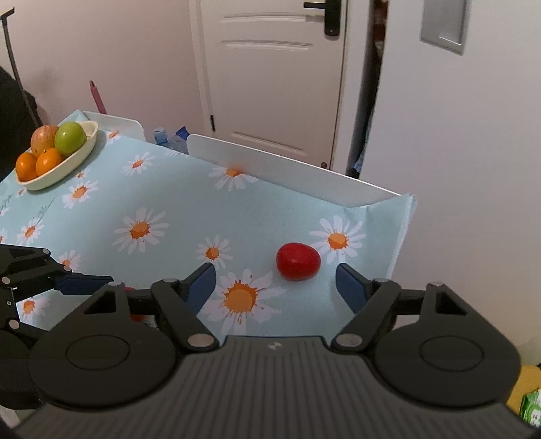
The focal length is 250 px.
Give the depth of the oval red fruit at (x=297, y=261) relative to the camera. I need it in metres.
0.191

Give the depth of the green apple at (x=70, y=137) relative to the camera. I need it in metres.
0.285

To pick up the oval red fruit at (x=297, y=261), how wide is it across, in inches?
1.4

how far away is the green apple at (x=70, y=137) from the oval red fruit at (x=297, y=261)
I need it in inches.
14.8

